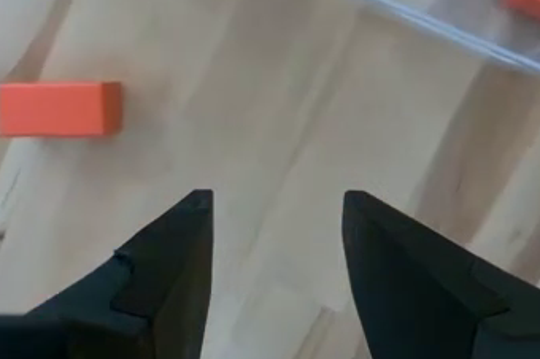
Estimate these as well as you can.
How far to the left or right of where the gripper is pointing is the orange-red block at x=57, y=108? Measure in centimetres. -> 10.8 cm to the left
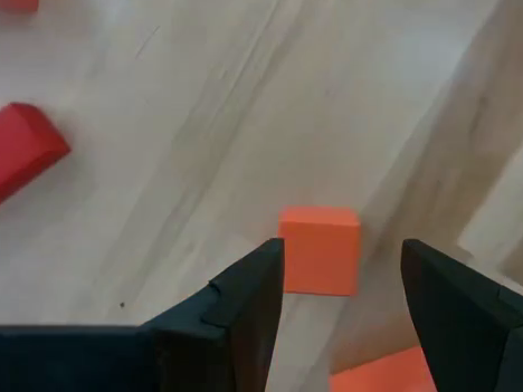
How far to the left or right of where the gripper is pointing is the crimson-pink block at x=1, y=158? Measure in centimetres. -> 13.7 cm to the left
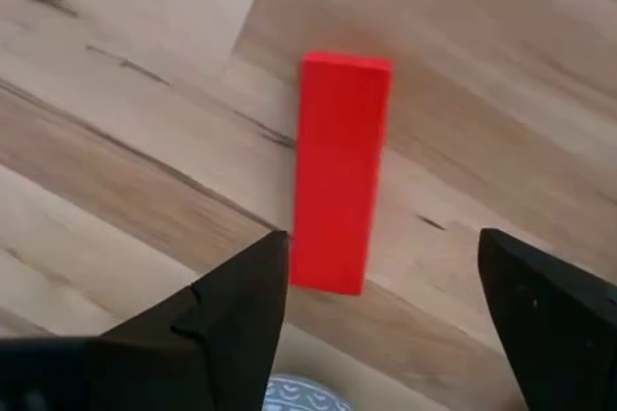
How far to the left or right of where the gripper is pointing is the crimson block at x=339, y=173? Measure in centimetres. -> 1.3 cm to the left
